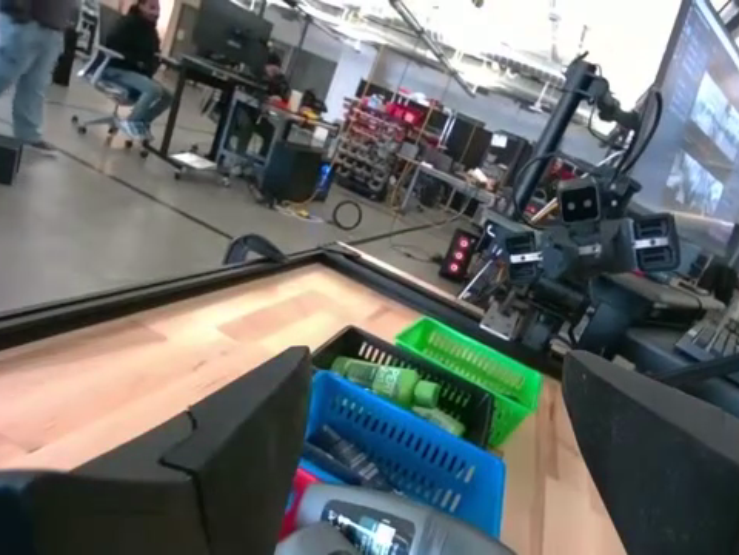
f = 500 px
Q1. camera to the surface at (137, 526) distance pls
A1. 46 mm

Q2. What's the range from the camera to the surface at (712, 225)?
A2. 1115 mm

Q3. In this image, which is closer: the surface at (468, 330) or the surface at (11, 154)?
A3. The surface at (468, 330)

